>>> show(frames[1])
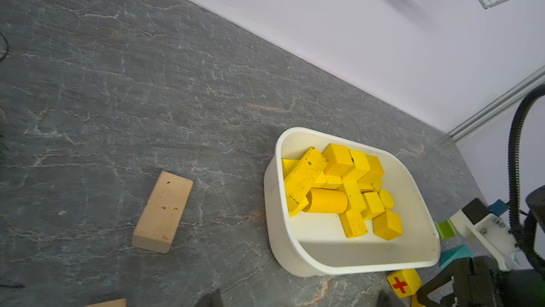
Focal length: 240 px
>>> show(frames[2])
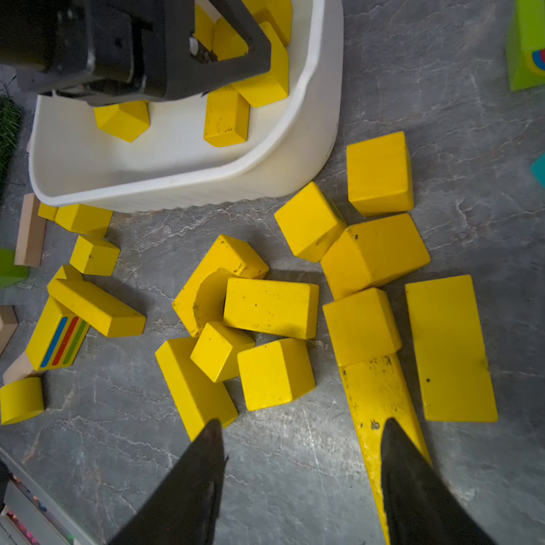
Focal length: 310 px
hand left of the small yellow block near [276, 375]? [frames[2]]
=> No
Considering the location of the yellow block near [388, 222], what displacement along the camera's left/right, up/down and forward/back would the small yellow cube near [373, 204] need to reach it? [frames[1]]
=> Right: 2.0 centimeters, down: 2.4 centimeters, back: 0.3 centimeters
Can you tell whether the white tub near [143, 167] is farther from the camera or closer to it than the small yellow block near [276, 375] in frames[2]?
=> Farther
